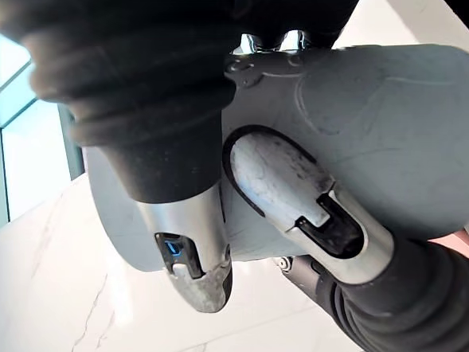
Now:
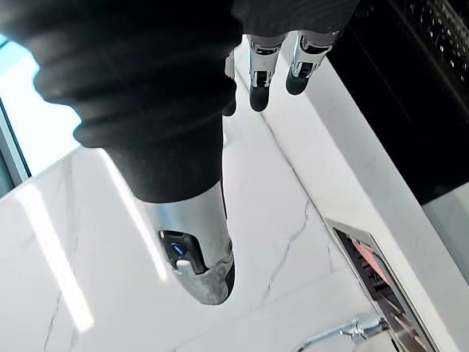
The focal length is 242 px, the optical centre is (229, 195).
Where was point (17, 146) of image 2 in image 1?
hidden
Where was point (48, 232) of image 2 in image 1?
hidden
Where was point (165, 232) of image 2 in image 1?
on the gripper
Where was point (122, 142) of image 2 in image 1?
on the gripper
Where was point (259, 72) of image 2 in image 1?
moved
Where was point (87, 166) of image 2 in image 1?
hidden
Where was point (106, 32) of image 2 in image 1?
on the gripper
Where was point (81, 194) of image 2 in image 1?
hidden
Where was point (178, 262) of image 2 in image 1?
on the gripper
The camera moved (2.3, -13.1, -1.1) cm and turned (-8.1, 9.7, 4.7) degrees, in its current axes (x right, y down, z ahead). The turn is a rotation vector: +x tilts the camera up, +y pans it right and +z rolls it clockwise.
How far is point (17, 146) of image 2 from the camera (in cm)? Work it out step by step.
Same point in image 1: hidden, so can't triangulate
Depth by eye ≈ 107.9 cm
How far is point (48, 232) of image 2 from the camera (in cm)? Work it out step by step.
Same point in image 1: hidden, so can't triangulate
Depth by eye ≈ 75.8 cm
